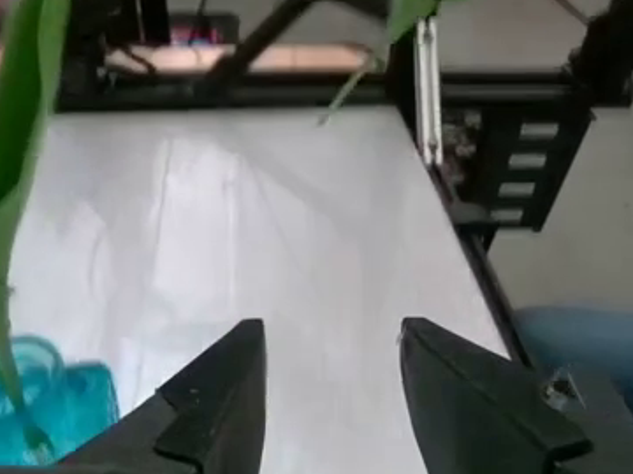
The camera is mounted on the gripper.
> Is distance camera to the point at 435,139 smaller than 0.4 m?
no
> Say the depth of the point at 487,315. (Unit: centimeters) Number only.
43.8
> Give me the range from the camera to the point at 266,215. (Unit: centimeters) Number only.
51.3
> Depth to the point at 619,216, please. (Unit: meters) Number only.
2.030
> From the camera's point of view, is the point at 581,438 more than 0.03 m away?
yes
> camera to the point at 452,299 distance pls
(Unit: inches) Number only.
17.6
